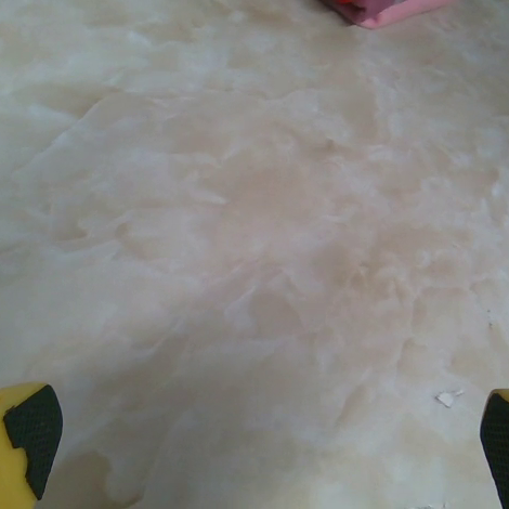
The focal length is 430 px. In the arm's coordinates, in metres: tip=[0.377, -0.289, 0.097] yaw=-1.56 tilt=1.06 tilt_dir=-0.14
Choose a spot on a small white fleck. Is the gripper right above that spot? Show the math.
Small white fleck: at (447, 396)
Spot straight below the gripper: (214, 459)
Offset right in the picture ~ 0.104 m
Offset up in the picture ~ 0.030 m
Picture right, in the arm's axes = (cos(yaw), sin(yaw)) = (cos(-1.56), sin(-1.56)) = (0.011, -1.000)
Picture up, in the arm's axes = (-sin(yaw), cos(yaw)) = (1.000, 0.011)
Move = offset right * picture right + offset up * picture up = 0.104 * (0.011, -1.000) + 0.030 * (1.000, 0.011) = (0.031, -0.104) m
Goal = tip + move = (0.377, -0.289) + (0.031, -0.104) = (0.408, -0.393) m
Distance to move = sqrt(0.031**2 + (-0.104)**2) = 0.109 m
Lined up (within 0.02 m)? 0.109 >= 0.02, so no
